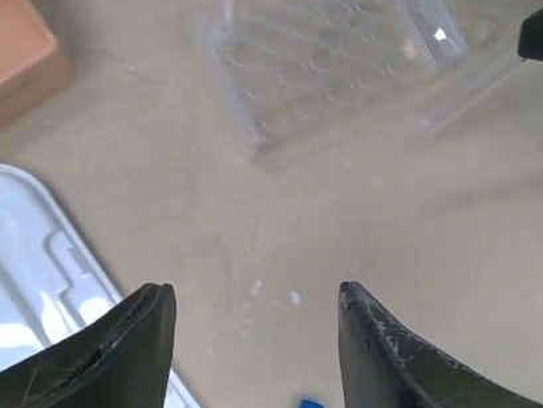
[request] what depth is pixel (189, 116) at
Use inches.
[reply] 12.5 in
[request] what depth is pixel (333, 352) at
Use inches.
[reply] 12.2 in
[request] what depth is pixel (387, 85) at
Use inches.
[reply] 13.2 in
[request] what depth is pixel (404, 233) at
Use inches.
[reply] 12.8 in
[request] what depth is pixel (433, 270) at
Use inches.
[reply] 12.7 in
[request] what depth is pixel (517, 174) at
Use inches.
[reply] 13.3 in
